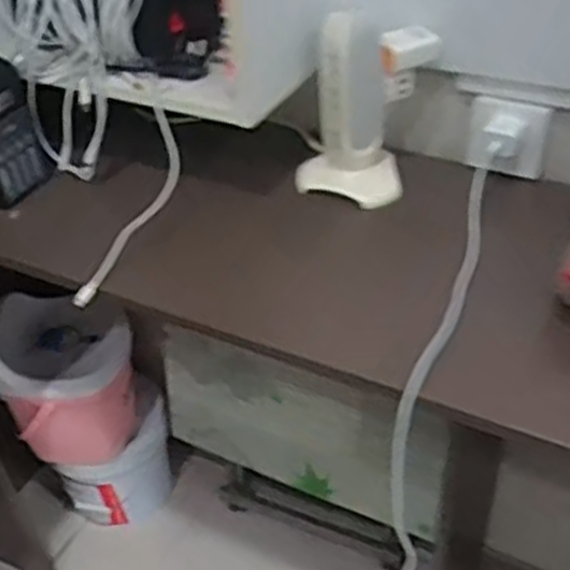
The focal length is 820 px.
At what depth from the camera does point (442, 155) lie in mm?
1038

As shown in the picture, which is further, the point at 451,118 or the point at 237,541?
the point at 237,541

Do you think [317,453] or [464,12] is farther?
[317,453]

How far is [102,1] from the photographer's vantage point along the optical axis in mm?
925

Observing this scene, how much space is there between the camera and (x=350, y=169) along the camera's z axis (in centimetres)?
99.7

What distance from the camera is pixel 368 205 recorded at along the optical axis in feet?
3.24

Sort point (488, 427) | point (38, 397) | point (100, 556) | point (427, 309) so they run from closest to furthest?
1. point (488, 427)
2. point (427, 309)
3. point (38, 397)
4. point (100, 556)

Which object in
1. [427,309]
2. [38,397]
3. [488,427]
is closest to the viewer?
[488,427]

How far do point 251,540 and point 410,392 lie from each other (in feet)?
2.97

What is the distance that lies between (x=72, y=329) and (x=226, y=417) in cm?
31.3

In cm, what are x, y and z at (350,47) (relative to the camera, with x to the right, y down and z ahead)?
(6.9, -25.1, 89.3)

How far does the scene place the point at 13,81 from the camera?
100.8cm

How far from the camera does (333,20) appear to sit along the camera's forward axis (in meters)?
0.87

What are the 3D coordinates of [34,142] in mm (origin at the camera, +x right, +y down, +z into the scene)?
(-316, -179, 1043)

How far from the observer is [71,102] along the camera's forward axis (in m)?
0.99

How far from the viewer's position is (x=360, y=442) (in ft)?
4.46

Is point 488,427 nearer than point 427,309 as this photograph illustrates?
Yes

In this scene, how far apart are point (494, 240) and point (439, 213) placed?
0.621ft

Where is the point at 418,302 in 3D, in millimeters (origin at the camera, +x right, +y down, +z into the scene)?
(152, 21, 939)

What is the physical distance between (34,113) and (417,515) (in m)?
0.86

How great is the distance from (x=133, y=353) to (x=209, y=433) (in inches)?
8.35

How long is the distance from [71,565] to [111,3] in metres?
1.08

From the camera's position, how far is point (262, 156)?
3.336ft
